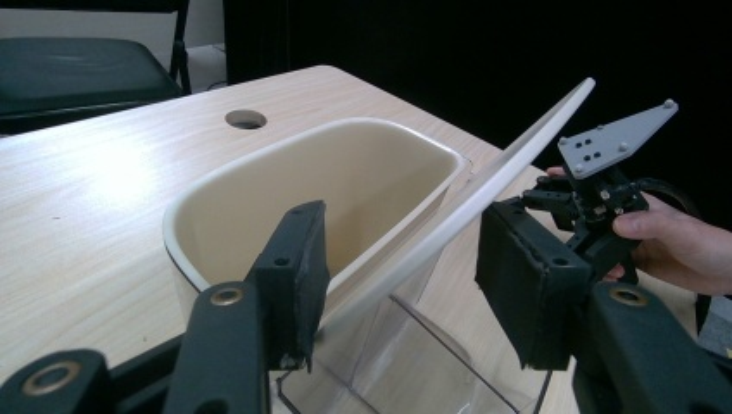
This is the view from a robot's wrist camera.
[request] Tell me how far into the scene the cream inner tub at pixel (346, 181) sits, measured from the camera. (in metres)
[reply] 0.237 m
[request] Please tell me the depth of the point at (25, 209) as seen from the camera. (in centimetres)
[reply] 29.3 cm
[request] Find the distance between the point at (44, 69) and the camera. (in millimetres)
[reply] 889 mm
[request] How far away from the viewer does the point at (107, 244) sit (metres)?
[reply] 0.284 m
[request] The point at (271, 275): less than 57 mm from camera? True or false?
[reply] false
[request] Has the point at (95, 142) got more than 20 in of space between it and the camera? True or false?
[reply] false
